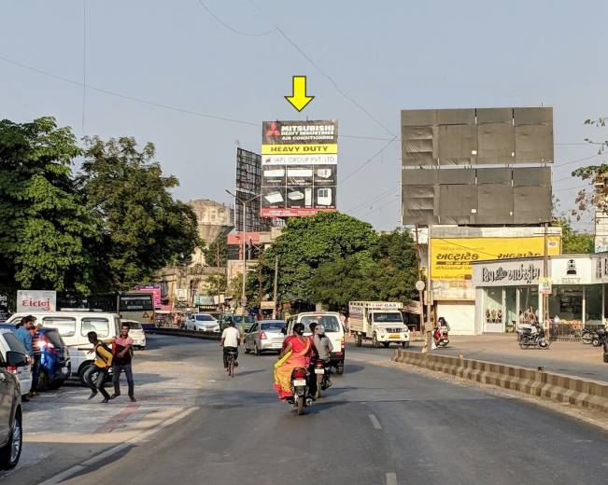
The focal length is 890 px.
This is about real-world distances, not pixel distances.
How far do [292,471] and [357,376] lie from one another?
18.7 meters

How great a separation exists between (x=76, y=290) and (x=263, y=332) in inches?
347

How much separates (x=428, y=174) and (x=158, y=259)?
3244cm

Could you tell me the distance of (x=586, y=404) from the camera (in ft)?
58.7

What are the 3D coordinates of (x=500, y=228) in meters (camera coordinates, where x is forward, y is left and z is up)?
(74.69, -16.52, 1.14)

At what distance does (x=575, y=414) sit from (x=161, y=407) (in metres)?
8.56

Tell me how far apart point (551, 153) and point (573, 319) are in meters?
21.8

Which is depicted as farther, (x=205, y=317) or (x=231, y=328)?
(x=205, y=317)

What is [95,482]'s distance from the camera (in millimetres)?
9883

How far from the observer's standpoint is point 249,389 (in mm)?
24031

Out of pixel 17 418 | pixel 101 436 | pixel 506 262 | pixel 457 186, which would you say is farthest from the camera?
pixel 457 186

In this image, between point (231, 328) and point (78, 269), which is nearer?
point (231, 328)

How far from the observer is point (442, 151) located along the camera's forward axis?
250 feet

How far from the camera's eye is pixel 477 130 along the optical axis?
76188mm

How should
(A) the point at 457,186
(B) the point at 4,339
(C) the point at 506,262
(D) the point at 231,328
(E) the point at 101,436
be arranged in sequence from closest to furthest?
1. (E) the point at 101,436
2. (B) the point at 4,339
3. (D) the point at 231,328
4. (C) the point at 506,262
5. (A) the point at 457,186

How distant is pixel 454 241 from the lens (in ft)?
241

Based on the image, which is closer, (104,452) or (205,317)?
(104,452)

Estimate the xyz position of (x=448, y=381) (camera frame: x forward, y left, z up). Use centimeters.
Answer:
(2670, -436, -421)

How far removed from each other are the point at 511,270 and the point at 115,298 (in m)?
29.1

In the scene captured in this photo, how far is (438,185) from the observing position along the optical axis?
75750mm

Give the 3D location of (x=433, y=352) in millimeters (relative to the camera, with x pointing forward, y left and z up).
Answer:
(45969, -6732, -5690)

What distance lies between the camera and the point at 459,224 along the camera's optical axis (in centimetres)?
7588

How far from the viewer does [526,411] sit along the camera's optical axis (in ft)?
56.9
